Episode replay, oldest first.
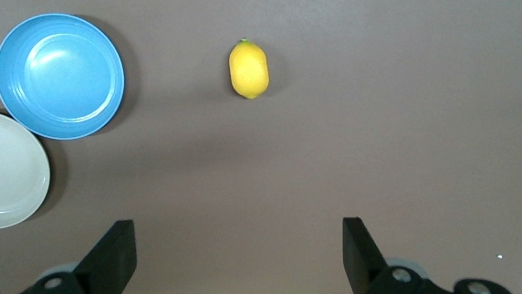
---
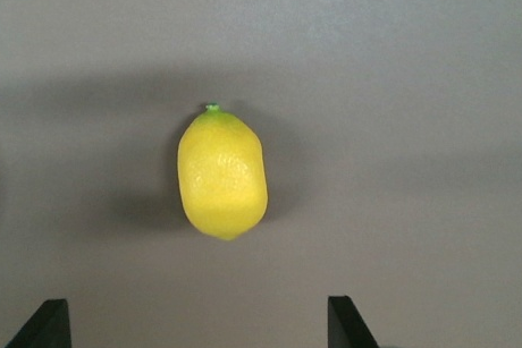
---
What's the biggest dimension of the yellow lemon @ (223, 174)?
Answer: approximately 9.3 centimeters
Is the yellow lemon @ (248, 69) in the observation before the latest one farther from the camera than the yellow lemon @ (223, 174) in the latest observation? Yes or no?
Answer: yes
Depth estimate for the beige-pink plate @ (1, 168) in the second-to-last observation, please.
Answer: approximately 58.3 centimeters
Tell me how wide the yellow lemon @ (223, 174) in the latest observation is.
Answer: approximately 5.8 centimeters
